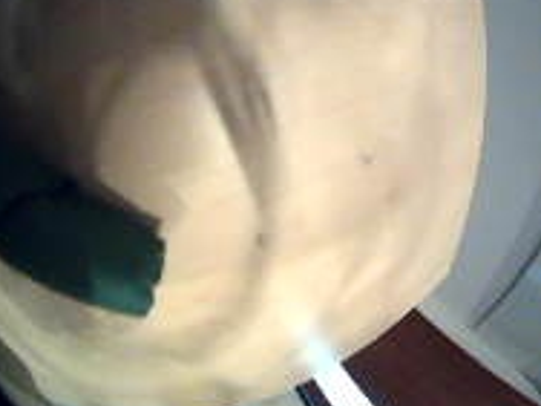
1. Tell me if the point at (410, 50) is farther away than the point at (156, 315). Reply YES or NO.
NO
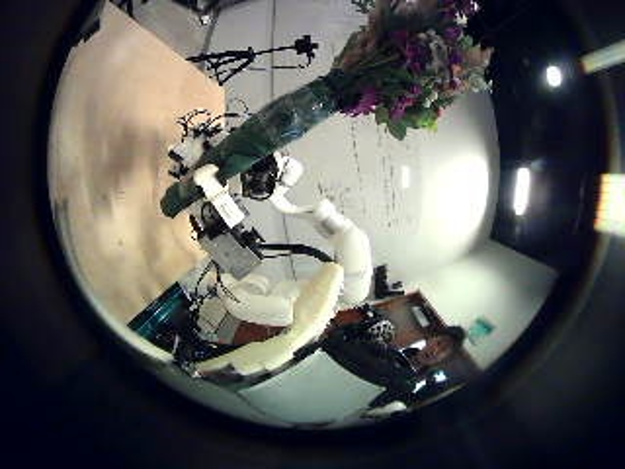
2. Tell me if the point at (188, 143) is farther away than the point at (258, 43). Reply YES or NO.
NO
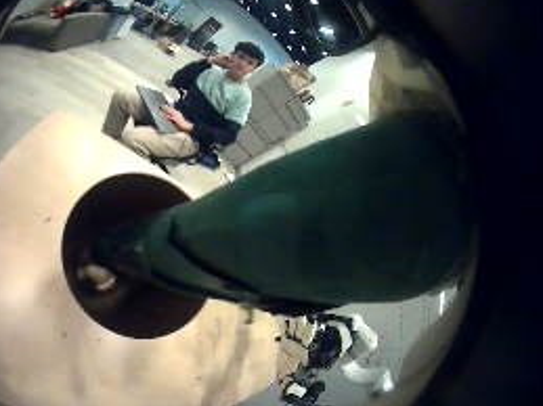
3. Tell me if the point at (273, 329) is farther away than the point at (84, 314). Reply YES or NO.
YES
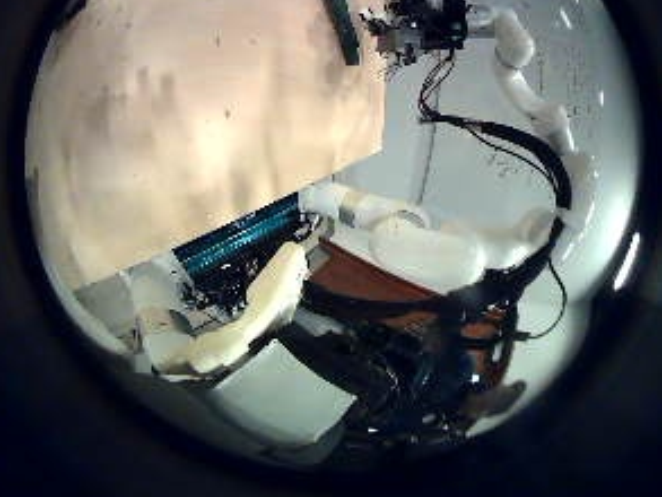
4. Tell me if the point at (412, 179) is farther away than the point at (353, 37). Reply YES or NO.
YES
